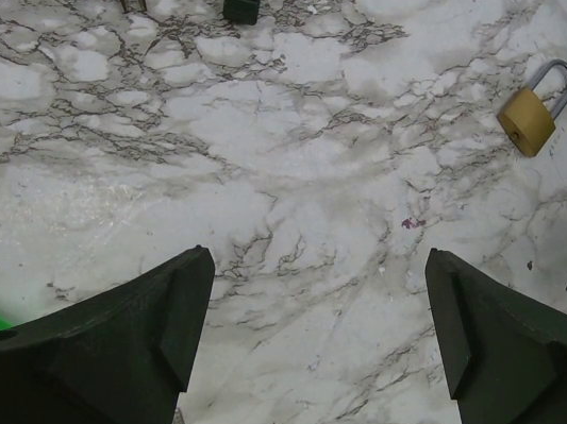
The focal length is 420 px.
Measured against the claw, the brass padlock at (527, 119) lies right.
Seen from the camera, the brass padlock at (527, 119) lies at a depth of 40.4 centimeters.
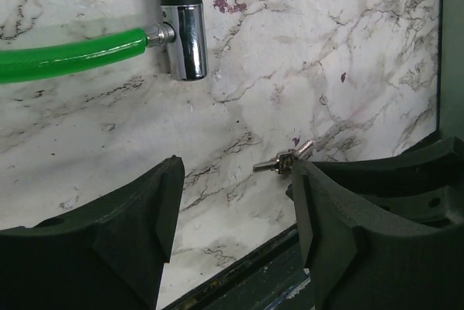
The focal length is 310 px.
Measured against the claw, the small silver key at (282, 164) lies right.
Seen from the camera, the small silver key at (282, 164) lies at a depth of 26.3 centimeters.
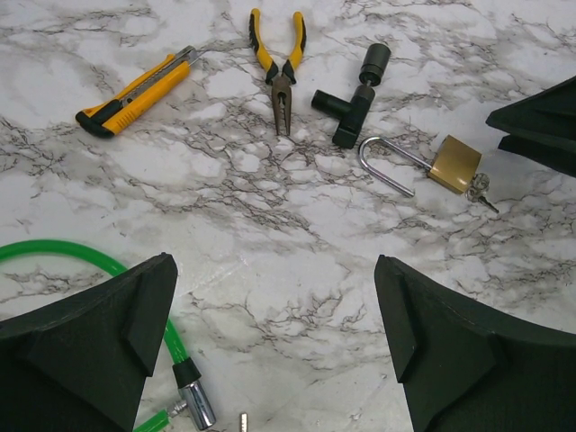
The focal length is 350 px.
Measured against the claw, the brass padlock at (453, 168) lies right.
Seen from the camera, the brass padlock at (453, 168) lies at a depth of 39.1 centimeters.
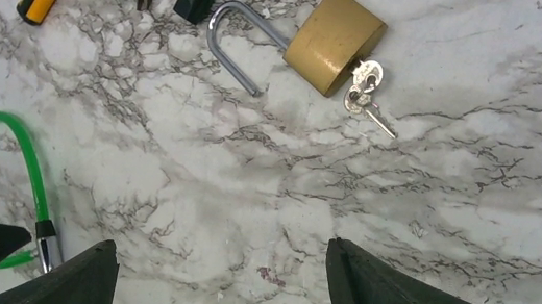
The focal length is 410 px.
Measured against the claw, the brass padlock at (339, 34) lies right.
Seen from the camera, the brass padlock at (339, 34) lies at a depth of 26.0 centimeters.
